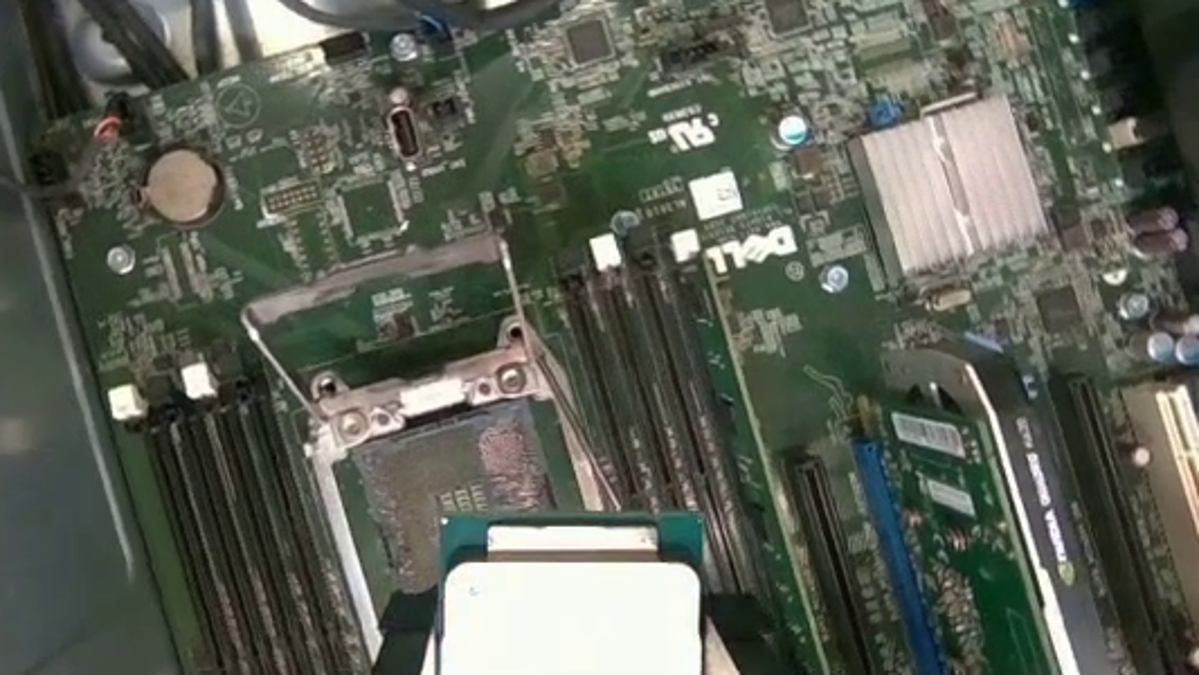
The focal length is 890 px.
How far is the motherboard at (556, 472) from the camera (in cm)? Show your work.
Physical size ~ 31.3 cm
Opposite edges: (158, 582), (1182, 300)
Apparent size = sqrt((1182 - 158)**2 + (582 - 300)**2) = 1062 px
Depth = focal length * physical size / apparent size = 890 * 31.3 / 1062 = 26.2 cm
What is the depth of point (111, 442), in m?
0.256
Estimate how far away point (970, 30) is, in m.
0.263
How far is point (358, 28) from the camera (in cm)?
26.1
